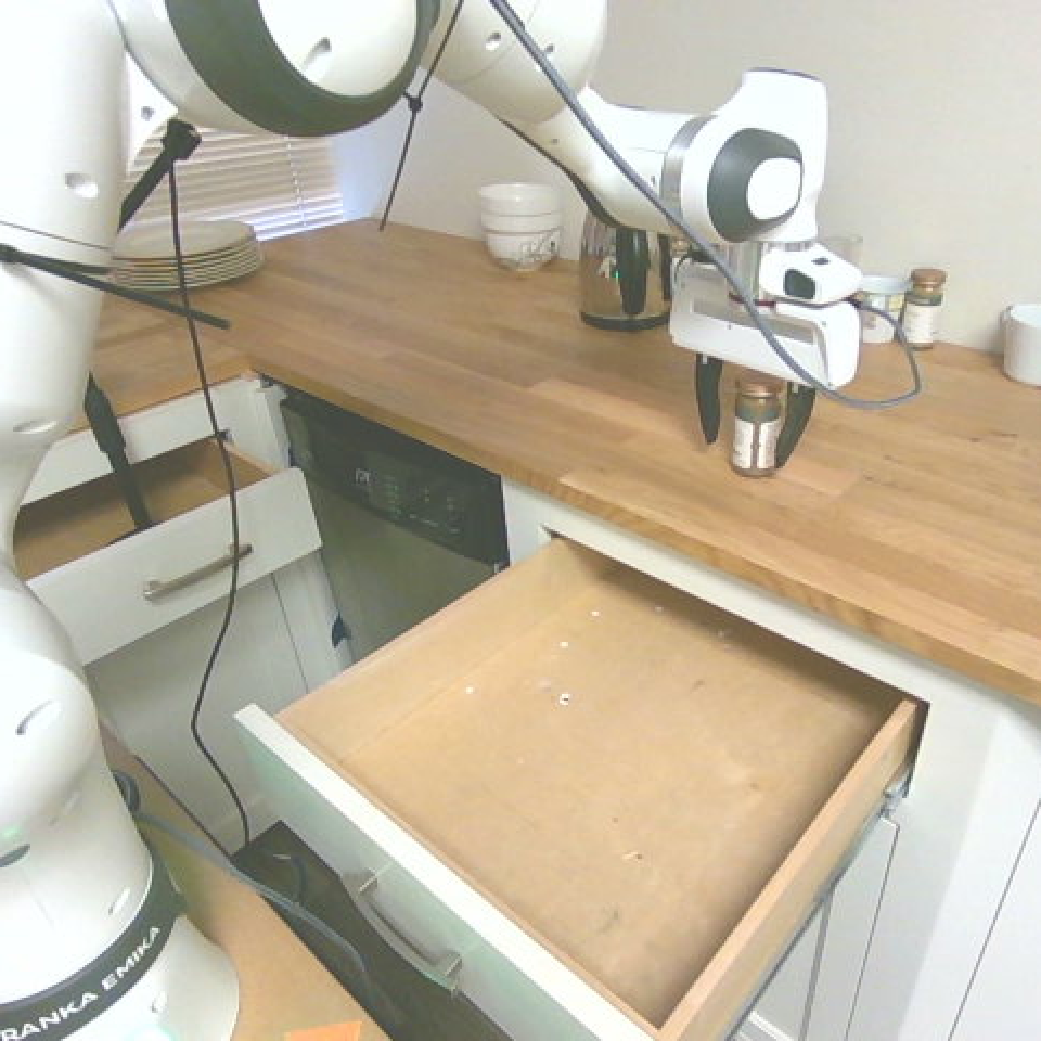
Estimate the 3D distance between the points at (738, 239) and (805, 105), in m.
0.123
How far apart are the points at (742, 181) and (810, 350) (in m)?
0.180
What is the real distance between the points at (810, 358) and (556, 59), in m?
0.374
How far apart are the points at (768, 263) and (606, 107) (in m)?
0.185
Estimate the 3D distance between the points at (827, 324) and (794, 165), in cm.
13.4
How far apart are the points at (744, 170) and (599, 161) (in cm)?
12.7
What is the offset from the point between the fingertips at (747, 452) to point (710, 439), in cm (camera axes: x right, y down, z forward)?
-3.6, -1.5, 1.5
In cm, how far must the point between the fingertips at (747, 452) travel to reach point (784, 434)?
6.1
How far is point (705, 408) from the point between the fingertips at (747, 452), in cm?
6.2
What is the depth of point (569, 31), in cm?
46.2
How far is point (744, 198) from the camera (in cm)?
63.9
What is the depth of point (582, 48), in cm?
47.5
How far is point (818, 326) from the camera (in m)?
0.741
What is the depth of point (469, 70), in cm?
47.5
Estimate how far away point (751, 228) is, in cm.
66.0
